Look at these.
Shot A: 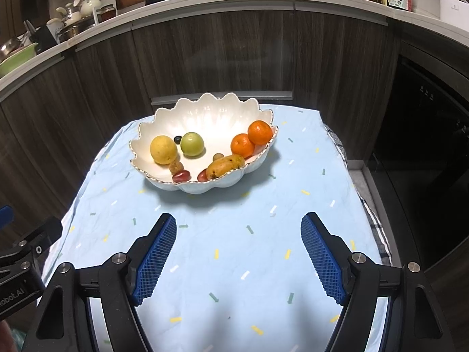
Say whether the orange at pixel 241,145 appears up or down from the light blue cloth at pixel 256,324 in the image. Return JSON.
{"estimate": "up"}
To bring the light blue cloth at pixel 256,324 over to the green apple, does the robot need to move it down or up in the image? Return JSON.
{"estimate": "up"}
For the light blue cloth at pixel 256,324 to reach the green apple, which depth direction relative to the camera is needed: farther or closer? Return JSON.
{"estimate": "farther"}
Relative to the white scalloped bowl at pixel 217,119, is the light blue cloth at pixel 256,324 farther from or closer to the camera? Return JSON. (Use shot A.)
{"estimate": "closer"}
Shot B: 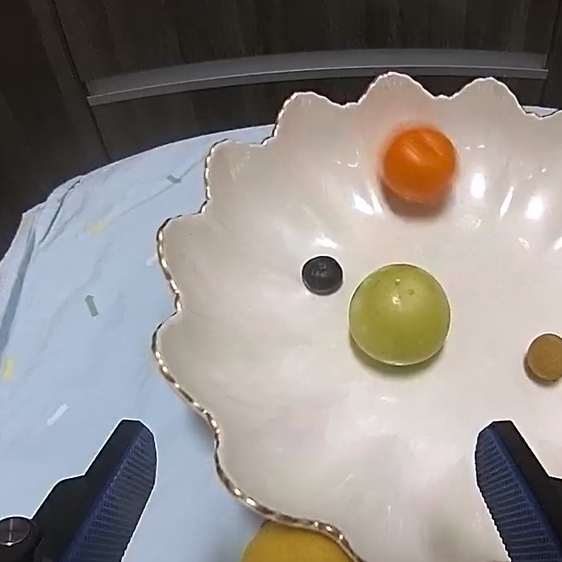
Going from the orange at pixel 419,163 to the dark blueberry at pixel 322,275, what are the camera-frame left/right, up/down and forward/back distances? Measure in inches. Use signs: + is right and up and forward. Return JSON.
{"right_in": -2.1, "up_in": -2.5, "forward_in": -0.1}
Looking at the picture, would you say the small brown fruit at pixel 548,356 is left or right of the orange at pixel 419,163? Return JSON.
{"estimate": "right"}
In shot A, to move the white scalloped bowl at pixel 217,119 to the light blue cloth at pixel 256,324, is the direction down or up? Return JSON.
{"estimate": "down"}
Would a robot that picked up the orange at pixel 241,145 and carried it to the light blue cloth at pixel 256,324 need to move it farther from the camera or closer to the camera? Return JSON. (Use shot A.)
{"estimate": "closer"}
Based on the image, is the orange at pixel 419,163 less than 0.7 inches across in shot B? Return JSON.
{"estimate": false}
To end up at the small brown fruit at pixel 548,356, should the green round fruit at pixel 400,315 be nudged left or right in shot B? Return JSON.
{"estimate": "right"}
